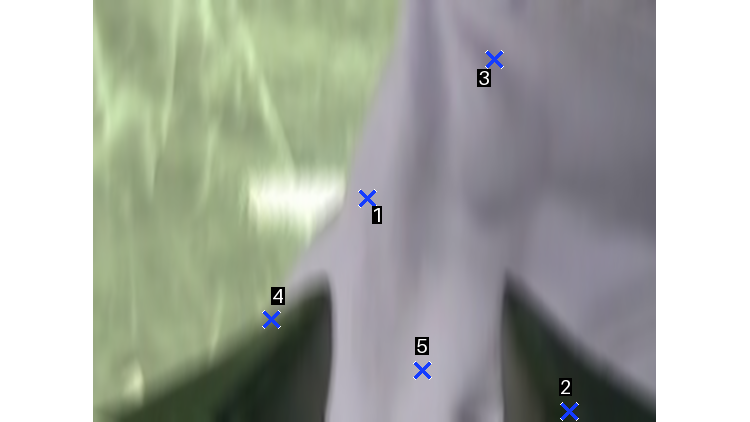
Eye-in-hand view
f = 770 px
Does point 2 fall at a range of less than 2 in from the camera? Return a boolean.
false
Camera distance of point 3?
5.9 in
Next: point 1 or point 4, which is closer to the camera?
point 4
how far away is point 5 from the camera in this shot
7.5 in
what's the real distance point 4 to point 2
2.2 in
